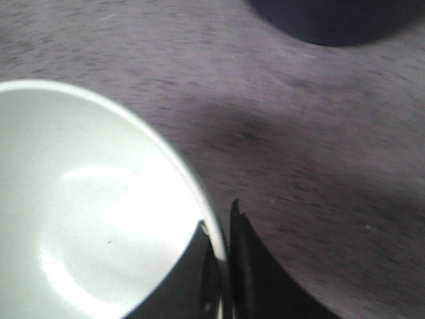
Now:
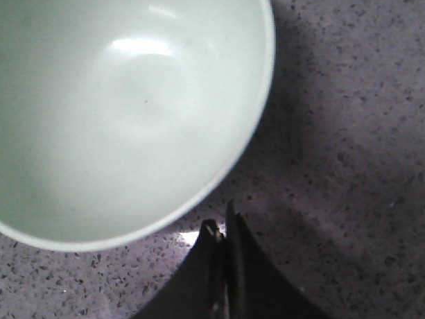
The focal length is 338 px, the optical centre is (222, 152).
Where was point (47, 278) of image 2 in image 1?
out of view
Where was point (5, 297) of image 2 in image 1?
out of view
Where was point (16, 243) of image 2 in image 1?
out of view
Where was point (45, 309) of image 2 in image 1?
out of view
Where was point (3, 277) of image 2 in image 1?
out of view
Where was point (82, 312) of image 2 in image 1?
out of view
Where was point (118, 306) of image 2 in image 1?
out of view
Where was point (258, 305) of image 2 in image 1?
on the gripper
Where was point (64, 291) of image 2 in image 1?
out of view
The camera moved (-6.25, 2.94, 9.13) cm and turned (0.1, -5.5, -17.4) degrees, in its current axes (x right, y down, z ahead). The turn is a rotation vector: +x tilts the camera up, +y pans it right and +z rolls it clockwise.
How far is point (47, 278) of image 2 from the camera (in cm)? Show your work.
Match in image 1: out of view, so can't triangulate
Estimated depth ≈ 16.1 cm
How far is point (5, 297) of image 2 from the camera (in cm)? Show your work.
Match in image 1: out of view, so can't triangulate
Estimated depth ≈ 16.3 cm
